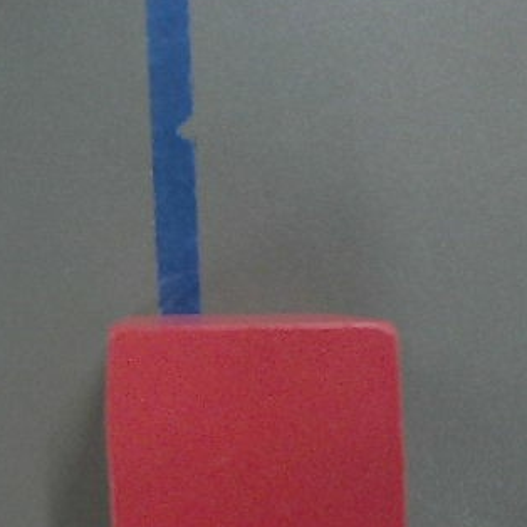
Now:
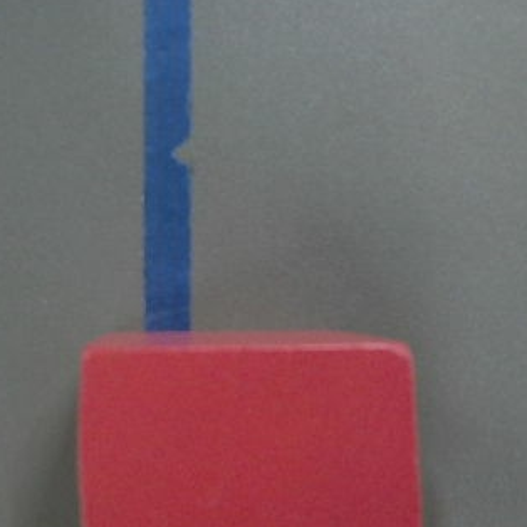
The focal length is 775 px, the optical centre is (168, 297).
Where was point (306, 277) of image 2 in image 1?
[303, 238]
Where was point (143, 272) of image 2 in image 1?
[155, 240]
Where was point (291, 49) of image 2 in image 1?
[281, 30]
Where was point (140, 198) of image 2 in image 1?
[149, 173]
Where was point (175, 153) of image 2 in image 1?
[179, 130]
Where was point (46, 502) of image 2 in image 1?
[76, 451]
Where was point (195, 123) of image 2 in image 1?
[197, 102]
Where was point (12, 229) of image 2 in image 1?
[35, 205]
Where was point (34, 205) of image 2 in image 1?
[53, 183]
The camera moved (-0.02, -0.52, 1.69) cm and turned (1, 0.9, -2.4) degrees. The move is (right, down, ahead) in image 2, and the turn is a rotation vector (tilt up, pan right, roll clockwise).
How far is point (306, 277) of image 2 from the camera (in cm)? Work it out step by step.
Same point in image 1: (303, 238)
Lens distortion: small
Corrected for the turn = (303, 238) rotated by (-1, -0.9, 2.4) degrees = (292, 257)
Shift in y = 257 - 277 = -20 px
Pixels from centre = 257 - 297 = -40 px
Depth = (focal length * move down - pixels from centre * move ahead) / shift = (775 * (-0.52) - (-40) * 1.69) / (-20) = (-403 - (-67.6)) / (-20) = -335.4 / (-20) = 16.8 cm
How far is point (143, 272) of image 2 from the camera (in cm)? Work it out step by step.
Same point in image 1: (155, 240)
Lens distortion: small
Corrected for the turn = (155, 240) rotated by (-1, -0.9, 2.4) degrees = (145, 253)
Shift in y = 253 - 272 = -19 px
Pixels from centre = 253 - 297 = -44 px
Depth = (focal length * move down - pixels from centre * move ahead) / shift = (775 * (-0.52) - (-44) * 1.69) / (-19) = (-403 - (-74.36)) / (-19) = -328.64 / (-19) = 17.3 cm
